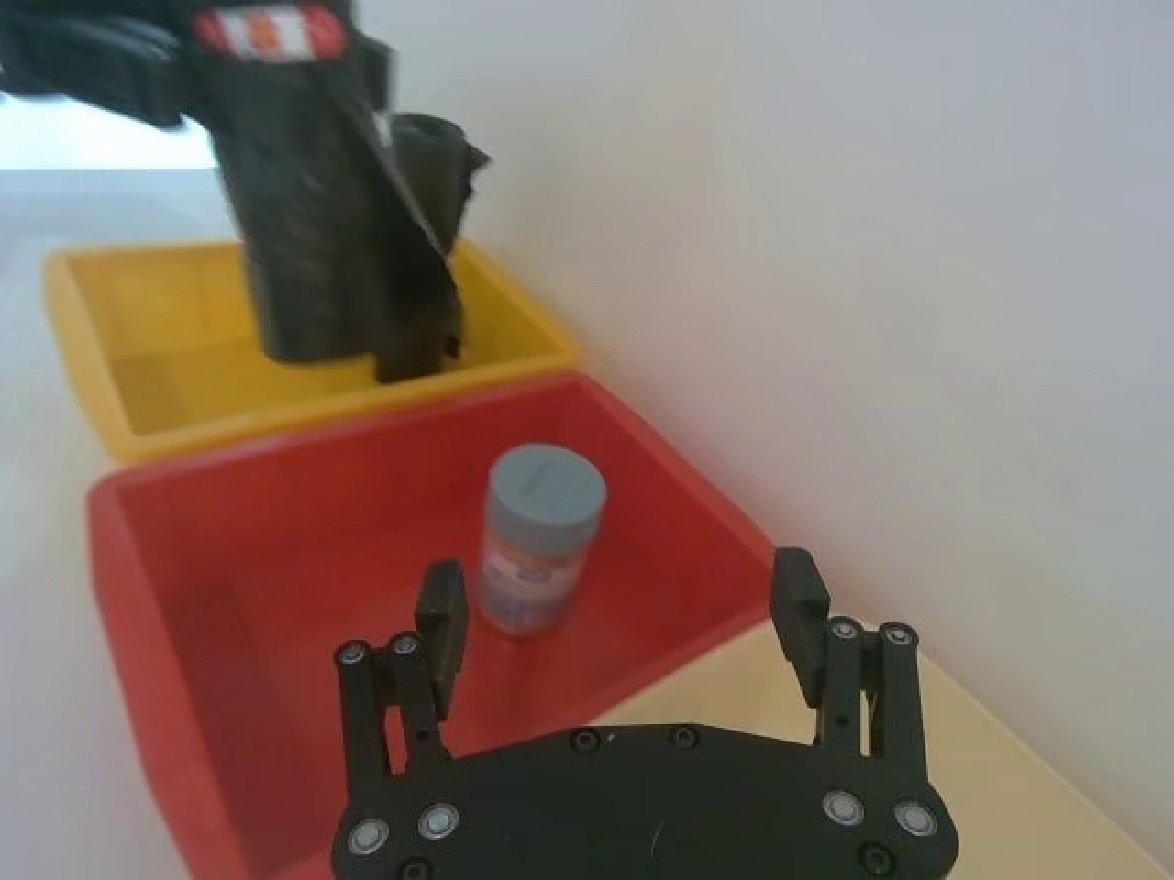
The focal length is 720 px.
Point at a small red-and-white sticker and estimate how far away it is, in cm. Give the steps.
Location: (279, 35)
Opposite edges: (201, 37), (343, 31)
Span in pixels = √((343 − 201)² + (37 − 31)²) = 142 px
Actual span ≈ 3.3 cm
Depth = focal length × actual span / span in pixels = 720 × 3.3 / 142 = 16.7 cm
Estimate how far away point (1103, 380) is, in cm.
22.7
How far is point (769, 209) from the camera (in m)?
0.312
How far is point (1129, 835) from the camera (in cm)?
25.1
